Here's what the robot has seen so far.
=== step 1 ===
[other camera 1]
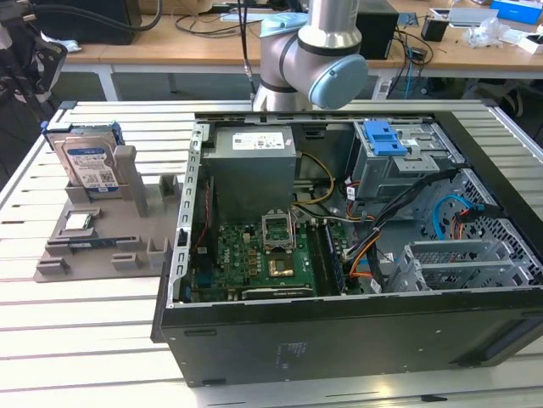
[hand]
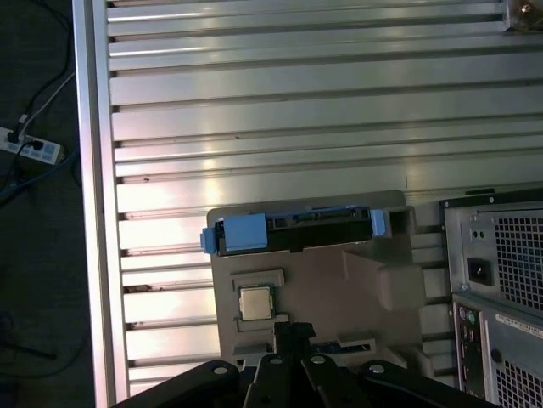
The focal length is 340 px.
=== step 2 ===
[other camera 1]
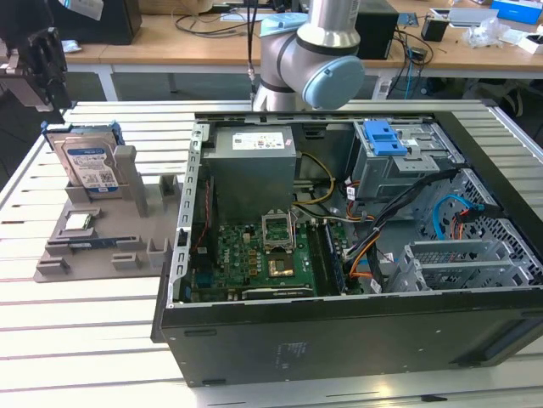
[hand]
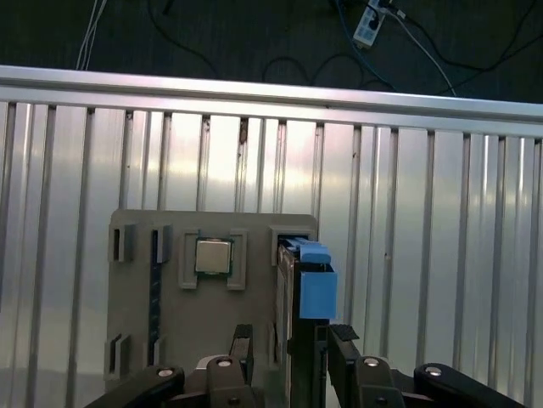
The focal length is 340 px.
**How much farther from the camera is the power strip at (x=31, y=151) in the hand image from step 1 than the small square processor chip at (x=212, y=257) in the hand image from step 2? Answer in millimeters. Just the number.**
856

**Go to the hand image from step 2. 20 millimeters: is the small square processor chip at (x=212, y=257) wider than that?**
Yes

